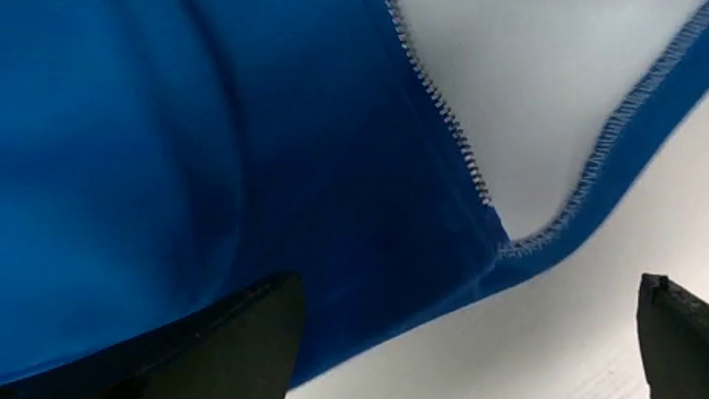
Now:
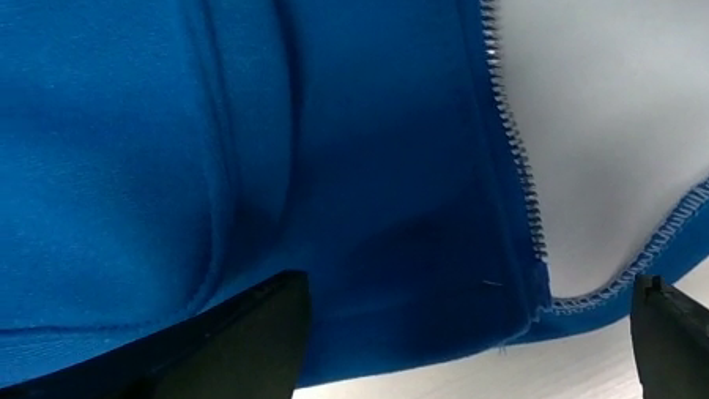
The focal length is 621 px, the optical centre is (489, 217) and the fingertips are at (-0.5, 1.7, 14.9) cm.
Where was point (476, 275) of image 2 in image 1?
[435, 227]
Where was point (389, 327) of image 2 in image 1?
[368, 297]
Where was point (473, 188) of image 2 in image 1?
[412, 147]
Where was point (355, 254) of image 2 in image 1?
[325, 234]
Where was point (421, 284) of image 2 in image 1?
[390, 249]
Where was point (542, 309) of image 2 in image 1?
[505, 252]
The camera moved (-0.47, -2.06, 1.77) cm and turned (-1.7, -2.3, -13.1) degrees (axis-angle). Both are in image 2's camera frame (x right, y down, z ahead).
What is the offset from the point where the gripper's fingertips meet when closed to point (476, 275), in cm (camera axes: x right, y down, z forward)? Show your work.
Same point in image 1: (435, 227)
Lens distortion: small
Without the rotation = (435, 227) rotated by (1.7, 2.3, 13.1) degrees = (461, 199)
Parallax in y = 199 - 275 = -76 px
Pixels from centre = 199 - 217 = -18 px
Depth = (focal length * move down - pixels from centre * move ahead) / parallax = (621 * (-2.06) - (-18) * 1.77) / (-76) = (-1279.26 - (-31.86)) / (-76) = -1247.4 / (-76) = 16.4 cm
Right of the camera = (x - centre x) * depth / focal length = (476 - 489) * 16.4 / 621 = -0.3 cm
Down from the camera = (y - centre y) * depth / focal length = (275 - 217) * 16.4 / 621 = 1.5 cm
From the fingertips = (right, down, depth) - fingertips = (-0.3, 1.5, 16.4) - (-0.5, 1.7, 14.9) = (0.2, -0.2, 1.5) cm
Between the fingers? maybe
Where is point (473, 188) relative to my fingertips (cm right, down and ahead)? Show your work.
Same point in image 1: (412, 147)
Lens distortion: small
Without the rotation = (412, 147) rotated by (1.7, 2.3, 13.1) degrees = (457, 116)
Parallax in y = 116 - 188 = -72 px
Pixels from centre = 116 - 217 = -101 px
Depth = (focal length * move down - pixels from centre * move ahead) / parallax = (621 * (-2.06) - (-101) * 1.77) / (-72) = (-1279.26 - (-178.77)) / (-72) = -1100.49 / (-72) = 15.3 cm
Right of the camera = (x - centre x) * depth / focal length = (473 - 489) * 15.3 / 621 = -0.4 cm
Down from the camera = (y - centre y) * depth / focal length = (188 - 217) * 15.3 / 621 = -0.7 cm
From the fingertips = (right, down, depth) - fingertips = (-0.4, -0.7, 15.3) - (-0.5, 1.7, 14.9) = (0.1, -2.4, 0.4) cm
Between the fingers? no
